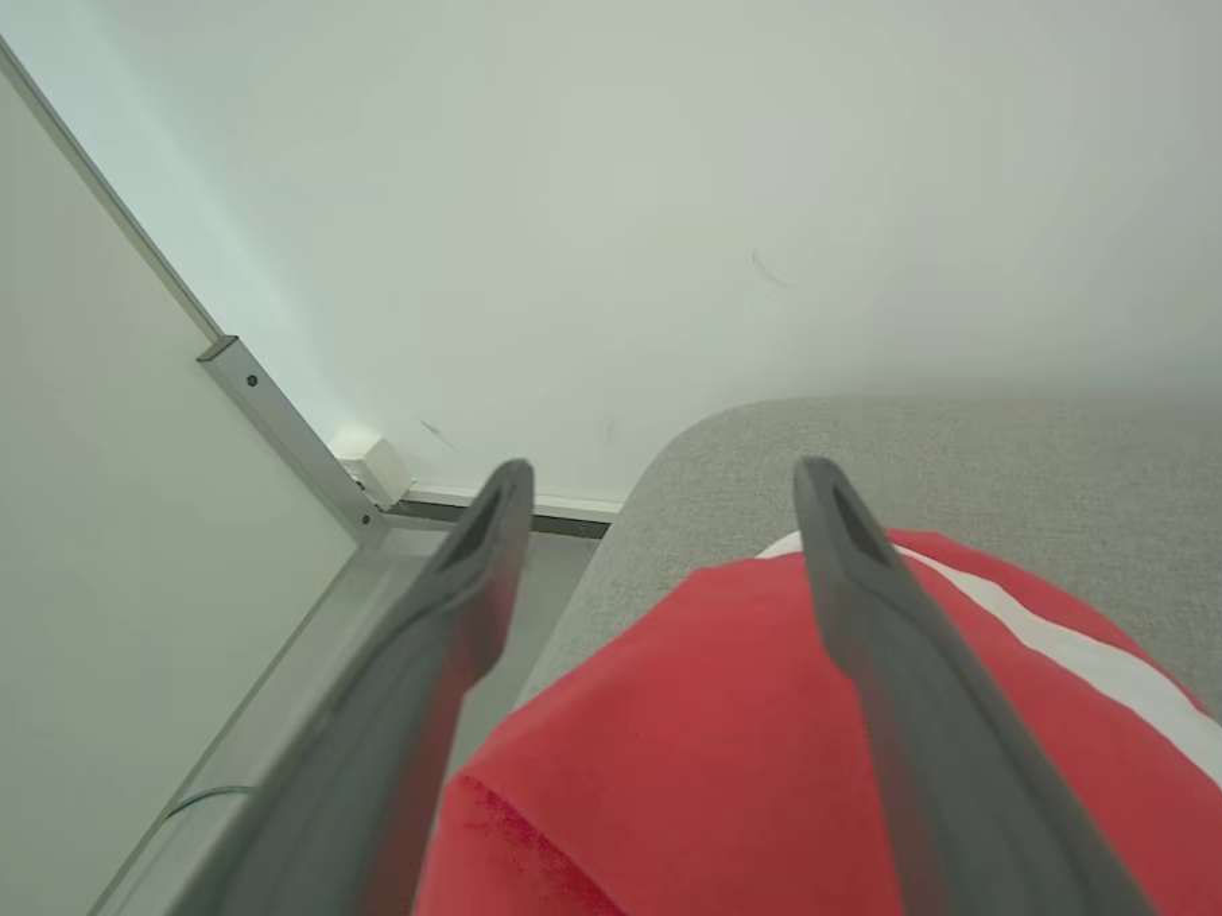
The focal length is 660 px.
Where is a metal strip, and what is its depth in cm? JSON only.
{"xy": [229, 361], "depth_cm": 67.9}
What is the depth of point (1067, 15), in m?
0.343
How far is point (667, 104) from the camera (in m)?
0.453
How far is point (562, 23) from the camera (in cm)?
44.1
